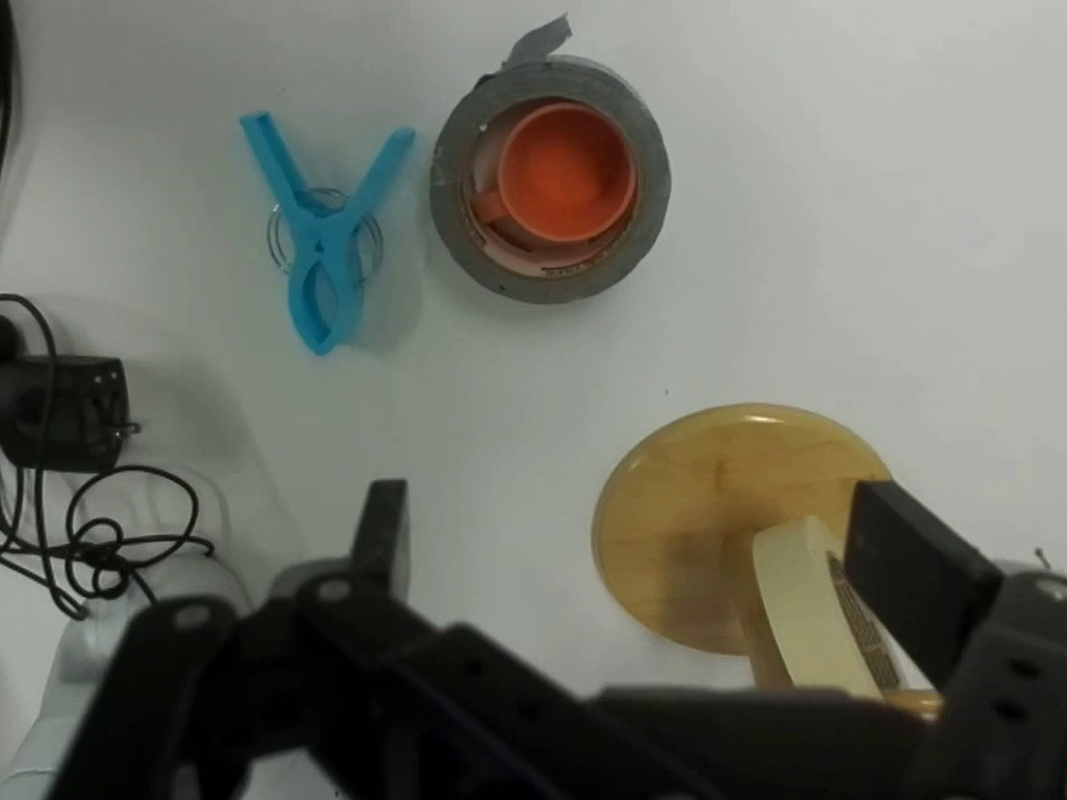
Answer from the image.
Would shifting the orange cup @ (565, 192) to the right, in the camera's view, reduce its clearance from the blue clip?
no
For a person facing the camera, which one is on their right, the blue clip or the grey masking tape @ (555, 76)?
the blue clip
In a Cartesian frame with y pointing up over the image, would subtracting the y of the grey masking tape from the y of the blue clip give a negative or positive number?
negative
Compared with the grey masking tape, does the blue clip have more room between it and the photo's bottom edge?
no
